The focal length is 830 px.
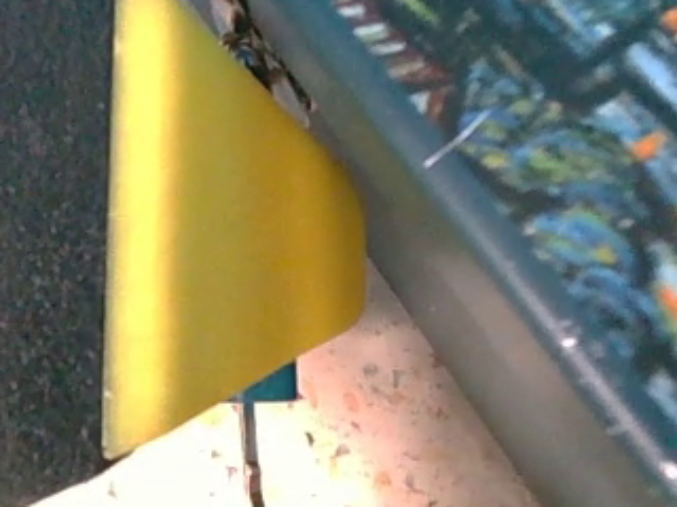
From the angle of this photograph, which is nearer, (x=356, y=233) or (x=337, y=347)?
(x=356, y=233)

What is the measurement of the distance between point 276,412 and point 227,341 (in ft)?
0.253

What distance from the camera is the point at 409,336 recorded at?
0.135 m

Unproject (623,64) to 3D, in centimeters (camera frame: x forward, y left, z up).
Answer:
(6.4, -2.1, 1.4)

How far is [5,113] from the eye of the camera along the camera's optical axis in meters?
0.050

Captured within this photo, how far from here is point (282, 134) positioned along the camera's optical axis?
72 mm

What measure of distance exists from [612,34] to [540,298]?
21 millimetres

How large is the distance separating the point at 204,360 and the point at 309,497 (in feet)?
0.255

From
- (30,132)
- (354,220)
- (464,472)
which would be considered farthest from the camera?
(464,472)

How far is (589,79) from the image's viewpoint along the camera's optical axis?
64mm

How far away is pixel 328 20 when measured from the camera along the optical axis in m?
0.070

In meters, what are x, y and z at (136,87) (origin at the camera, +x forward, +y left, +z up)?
(0.055, 0.014, 0.011)

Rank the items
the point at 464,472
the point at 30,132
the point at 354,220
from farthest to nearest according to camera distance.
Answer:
the point at 464,472, the point at 354,220, the point at 30,132

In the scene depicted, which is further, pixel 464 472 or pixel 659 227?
pixel 464 472

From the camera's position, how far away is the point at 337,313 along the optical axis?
0.271 feet

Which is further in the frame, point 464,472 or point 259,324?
point 464,472

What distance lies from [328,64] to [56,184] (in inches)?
1.08

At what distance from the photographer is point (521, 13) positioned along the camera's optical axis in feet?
0.217

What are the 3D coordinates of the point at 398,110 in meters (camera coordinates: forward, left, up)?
(0.066, -0.005, 0.011)

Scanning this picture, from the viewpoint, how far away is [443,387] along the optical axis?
0.131 meters

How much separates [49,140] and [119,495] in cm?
9.8

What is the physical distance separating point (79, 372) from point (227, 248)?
0.015m

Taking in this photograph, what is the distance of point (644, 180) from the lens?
61 mm
